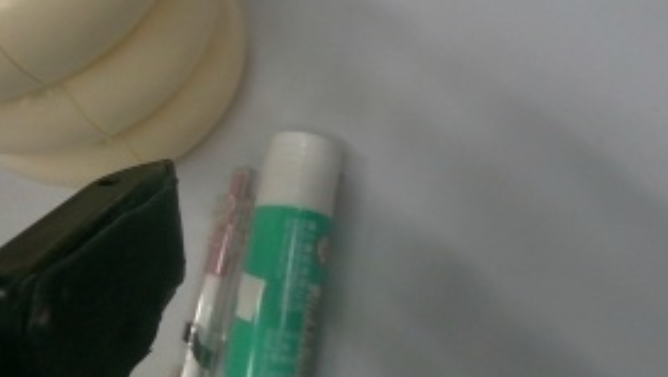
By my estimate, the glue stick at pixel (x=277, y=287) is 16 centimeters from the camera.
The camera is separated from the table at pixel (x=551, y=104) by 19 centimeters.
In camera coordinates, point (x=3, y=1) has a depth of 11 centimeters.
